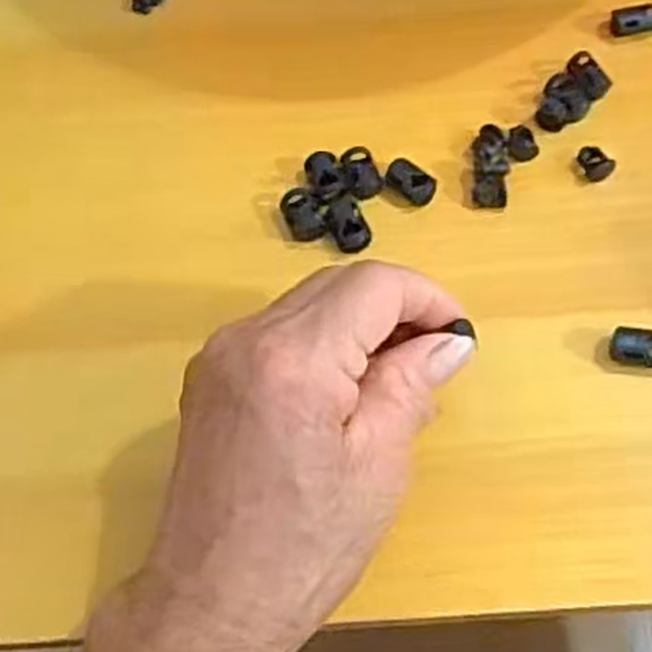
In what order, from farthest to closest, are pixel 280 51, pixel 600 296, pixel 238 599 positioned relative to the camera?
pixel 280 51 → pixel 600 296 → pixel 238 599

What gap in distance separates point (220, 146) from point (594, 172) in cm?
15.3

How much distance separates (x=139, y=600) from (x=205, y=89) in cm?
22.5

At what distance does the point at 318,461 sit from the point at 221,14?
0.244 m

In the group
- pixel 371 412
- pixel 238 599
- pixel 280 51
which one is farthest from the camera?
pixel 280 51

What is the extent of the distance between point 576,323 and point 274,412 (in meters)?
0.147

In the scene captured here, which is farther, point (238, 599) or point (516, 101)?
point (516, 101)

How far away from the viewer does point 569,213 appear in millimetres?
356

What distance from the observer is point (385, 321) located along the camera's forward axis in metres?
0.268

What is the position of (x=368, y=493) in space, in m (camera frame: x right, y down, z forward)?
(0.012, 0.045, 0.254)

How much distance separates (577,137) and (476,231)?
61 millimetres

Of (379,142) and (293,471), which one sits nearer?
(293,471)

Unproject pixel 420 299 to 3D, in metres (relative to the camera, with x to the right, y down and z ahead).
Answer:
(0.029, -0.008, 0.280)

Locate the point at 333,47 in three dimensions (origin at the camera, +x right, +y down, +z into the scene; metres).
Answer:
(0.003, -0.125, 0.398)

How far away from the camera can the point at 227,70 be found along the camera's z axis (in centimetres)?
39.3

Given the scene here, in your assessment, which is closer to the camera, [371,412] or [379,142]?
[371,412]

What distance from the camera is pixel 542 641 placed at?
0.737 meters

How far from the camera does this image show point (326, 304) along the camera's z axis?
25.7cm

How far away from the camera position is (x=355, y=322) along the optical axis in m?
0.258

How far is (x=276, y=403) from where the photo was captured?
0.241 meters

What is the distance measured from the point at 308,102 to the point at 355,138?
0.031 meters

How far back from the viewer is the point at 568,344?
336 millimetres

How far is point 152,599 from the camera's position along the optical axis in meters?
0.248
